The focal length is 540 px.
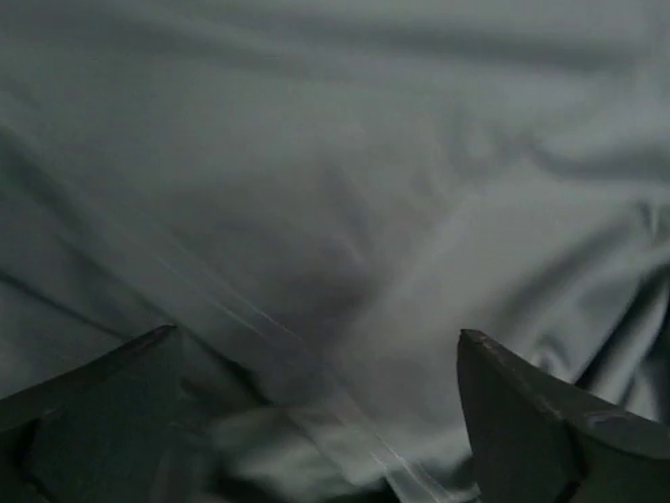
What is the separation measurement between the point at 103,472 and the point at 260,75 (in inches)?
4.24

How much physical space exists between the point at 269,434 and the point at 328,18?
0.475 feet

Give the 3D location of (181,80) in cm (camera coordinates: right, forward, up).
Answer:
(-4.1, 14.4, 4.5)

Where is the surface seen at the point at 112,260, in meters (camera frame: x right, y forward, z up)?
(-0.065, 0.156, -0.003)

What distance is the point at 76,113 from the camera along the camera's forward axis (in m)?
0.14

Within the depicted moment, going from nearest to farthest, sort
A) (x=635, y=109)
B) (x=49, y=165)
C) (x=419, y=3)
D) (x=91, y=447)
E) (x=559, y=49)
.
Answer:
(x=91, y=447) → (x=49, y=165) → (x=419, y=3) → (x=559, y=49) → (x=635, y=109)

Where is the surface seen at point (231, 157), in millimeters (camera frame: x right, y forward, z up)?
(-30, 158, 27)

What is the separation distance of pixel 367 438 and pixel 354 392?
2.6 cm

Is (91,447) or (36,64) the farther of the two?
(36,64)

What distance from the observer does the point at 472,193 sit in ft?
0.65

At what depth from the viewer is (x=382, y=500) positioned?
0.816ft

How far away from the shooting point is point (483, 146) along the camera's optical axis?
192mm

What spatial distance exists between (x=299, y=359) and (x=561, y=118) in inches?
5.24

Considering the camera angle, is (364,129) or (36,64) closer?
(36,64)

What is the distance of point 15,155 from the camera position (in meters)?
0.14

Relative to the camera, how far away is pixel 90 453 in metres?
0.09

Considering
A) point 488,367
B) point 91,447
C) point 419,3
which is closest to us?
point 91,447

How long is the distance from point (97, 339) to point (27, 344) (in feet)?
0.06

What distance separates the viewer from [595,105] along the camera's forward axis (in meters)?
0.20

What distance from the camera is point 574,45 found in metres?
0.19

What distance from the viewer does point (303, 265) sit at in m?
0.18

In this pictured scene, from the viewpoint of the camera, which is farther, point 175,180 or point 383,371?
point 383,371

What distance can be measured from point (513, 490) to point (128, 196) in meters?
0.12
